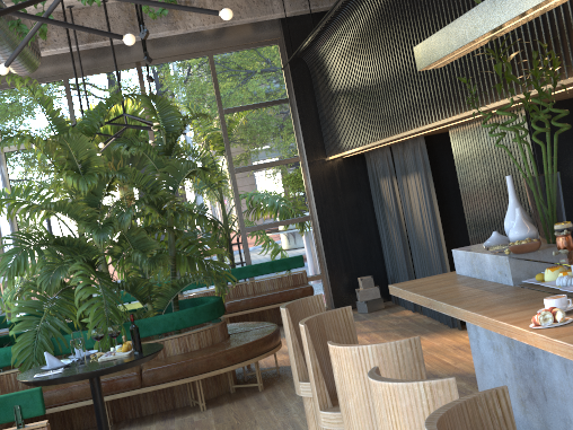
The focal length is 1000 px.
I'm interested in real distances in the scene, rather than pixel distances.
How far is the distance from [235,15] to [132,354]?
20.5 feet

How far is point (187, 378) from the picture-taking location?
8.70m

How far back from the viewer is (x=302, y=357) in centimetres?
550

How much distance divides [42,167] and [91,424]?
511 centimetres

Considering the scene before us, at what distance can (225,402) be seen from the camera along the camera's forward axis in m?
8.99

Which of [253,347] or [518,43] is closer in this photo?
[518,43]

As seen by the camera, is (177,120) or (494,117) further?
(177,120)

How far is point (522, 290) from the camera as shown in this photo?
4883mm

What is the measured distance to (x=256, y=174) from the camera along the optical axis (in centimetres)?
1359

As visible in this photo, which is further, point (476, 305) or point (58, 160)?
point (58, 160)

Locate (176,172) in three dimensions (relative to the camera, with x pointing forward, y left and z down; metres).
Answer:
(9.69, 1.06, -0.42)

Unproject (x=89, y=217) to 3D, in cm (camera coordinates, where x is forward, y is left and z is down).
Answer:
(962, 187, 2)

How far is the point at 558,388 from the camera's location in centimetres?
476

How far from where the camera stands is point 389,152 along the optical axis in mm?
11844

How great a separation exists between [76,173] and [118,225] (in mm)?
654

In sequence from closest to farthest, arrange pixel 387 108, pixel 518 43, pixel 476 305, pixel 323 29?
pixel 476 305 < pixel 518 43 < pixel 387 108 < pixel 323 29

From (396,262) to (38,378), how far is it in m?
6.23

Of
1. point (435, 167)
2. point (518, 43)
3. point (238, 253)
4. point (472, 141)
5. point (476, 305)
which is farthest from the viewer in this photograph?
point (238, 253)

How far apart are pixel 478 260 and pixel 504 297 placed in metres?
0.84

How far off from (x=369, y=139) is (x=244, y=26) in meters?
3.61

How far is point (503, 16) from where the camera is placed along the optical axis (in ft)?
14.8

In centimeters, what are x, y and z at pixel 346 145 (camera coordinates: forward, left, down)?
(1196, -72, -84)

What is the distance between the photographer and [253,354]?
29.7 feet
